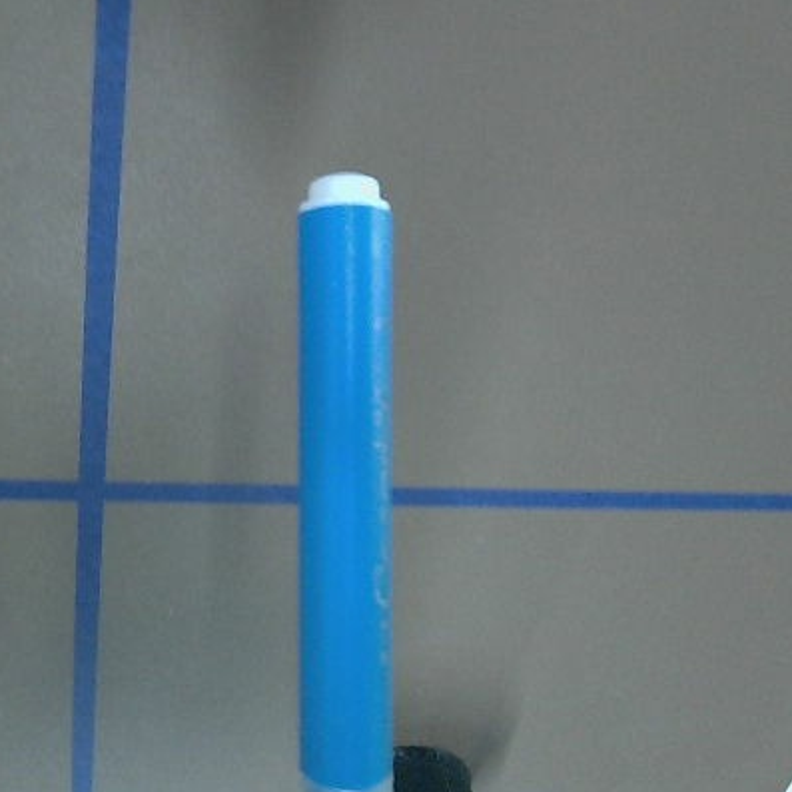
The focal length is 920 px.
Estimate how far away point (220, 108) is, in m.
0.291
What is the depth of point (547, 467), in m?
0.382
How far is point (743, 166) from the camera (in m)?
0.323
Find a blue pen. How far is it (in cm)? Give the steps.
Pixel: (348, 224)
Edges: (300, 508), (390, 508)
Span in pixels = 390 - 300 = 90 px
Physical span ≈ 1.3 cm
Depth = focal length * physical span / span in pixels = 920 * 1.3 / 90 = 13.3 cm
